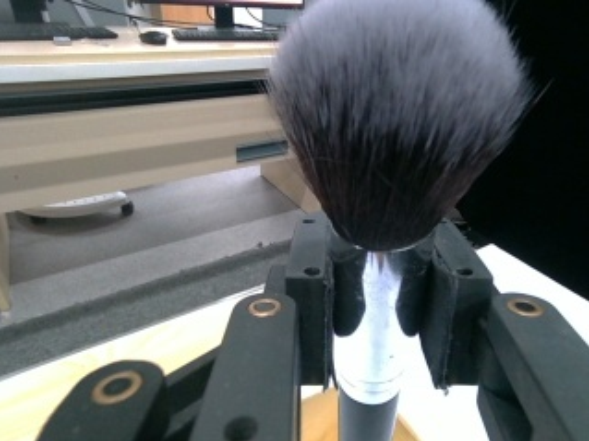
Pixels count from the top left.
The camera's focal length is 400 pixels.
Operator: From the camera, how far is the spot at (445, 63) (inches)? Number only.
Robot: 2.4
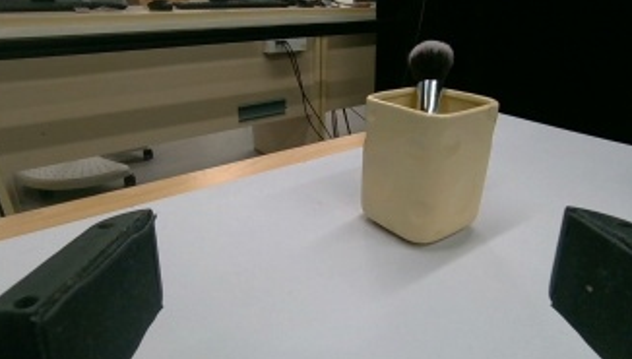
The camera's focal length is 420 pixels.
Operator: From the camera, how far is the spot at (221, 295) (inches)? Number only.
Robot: 11.1
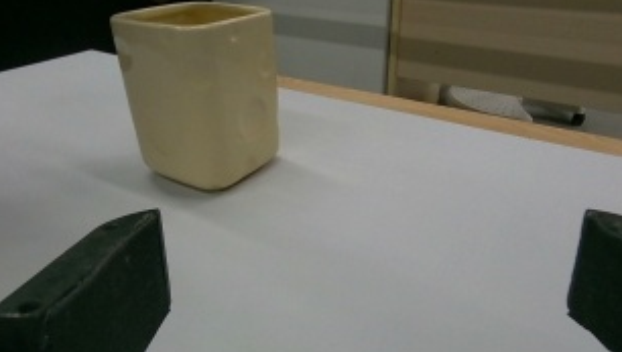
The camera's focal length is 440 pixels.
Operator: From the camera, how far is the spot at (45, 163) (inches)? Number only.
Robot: 13.7
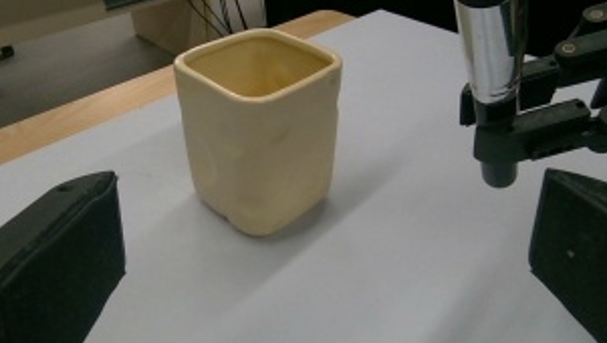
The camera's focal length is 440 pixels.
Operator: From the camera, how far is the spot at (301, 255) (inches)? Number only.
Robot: 11.3
